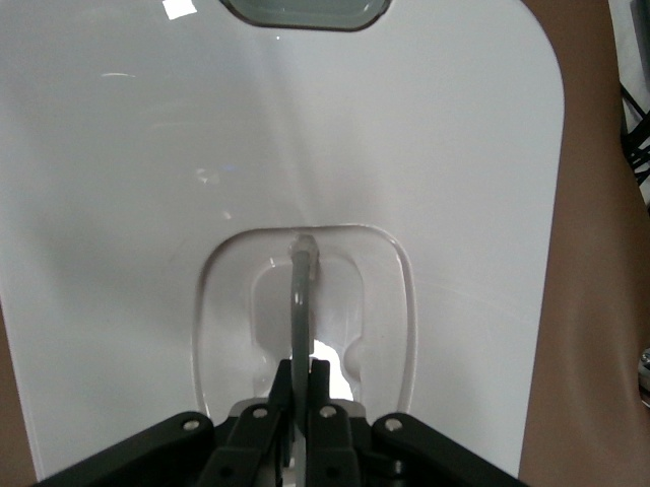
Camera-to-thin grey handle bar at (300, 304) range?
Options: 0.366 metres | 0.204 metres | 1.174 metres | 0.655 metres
0.204 metres
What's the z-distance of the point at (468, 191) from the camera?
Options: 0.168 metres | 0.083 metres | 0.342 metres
0.342 metres
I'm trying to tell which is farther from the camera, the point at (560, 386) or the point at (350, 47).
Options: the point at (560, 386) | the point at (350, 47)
the point at (560, 386)
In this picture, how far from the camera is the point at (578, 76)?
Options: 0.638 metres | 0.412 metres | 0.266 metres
0.412 metres
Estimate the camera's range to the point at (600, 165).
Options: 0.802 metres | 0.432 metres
0.432 metres
